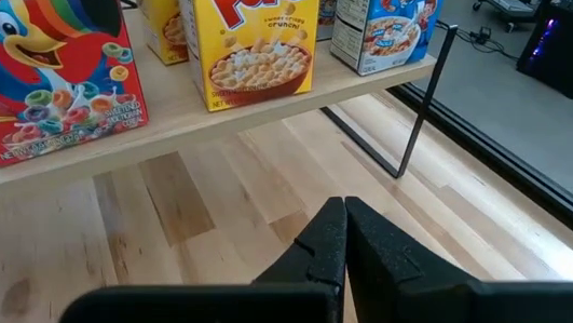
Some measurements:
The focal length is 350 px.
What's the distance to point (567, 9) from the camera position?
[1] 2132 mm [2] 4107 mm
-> [1] 2132 mm
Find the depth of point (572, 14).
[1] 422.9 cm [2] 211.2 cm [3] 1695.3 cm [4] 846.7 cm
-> [2] 211.2 cm
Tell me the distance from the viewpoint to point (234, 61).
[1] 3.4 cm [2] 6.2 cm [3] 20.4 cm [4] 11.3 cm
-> [3] 20.4 cm
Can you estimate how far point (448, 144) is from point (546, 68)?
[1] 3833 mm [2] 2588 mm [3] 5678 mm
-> [2] 2588 mm
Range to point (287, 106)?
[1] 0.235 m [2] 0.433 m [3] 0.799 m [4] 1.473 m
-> [1] 0.235 m
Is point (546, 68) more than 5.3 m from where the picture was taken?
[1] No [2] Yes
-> [1] No
